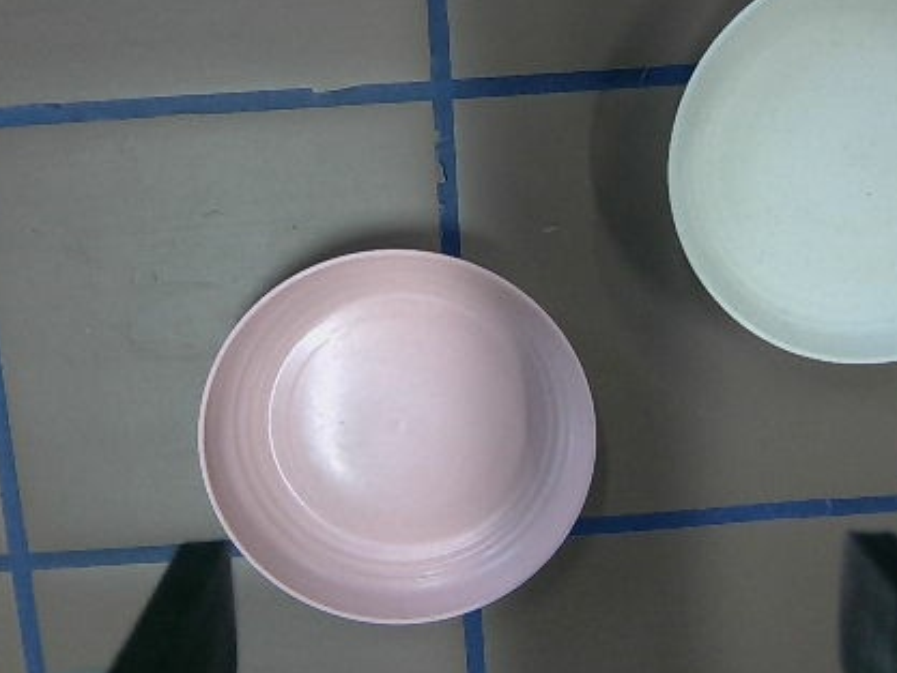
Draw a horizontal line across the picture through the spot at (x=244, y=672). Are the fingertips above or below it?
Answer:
above
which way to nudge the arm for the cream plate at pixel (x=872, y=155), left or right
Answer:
right
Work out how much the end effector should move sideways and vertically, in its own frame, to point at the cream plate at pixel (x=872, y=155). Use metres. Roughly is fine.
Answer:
right 0.20, up 0.04
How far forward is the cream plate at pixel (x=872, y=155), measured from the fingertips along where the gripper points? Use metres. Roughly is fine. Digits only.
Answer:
0.35
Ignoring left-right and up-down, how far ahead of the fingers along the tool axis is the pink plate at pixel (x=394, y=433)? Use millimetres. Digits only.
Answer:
360
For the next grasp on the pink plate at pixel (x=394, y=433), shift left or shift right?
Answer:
left
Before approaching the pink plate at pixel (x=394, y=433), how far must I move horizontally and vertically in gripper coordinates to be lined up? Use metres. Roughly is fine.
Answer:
left 0.04, down 0.10
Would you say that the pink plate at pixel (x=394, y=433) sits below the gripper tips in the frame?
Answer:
no
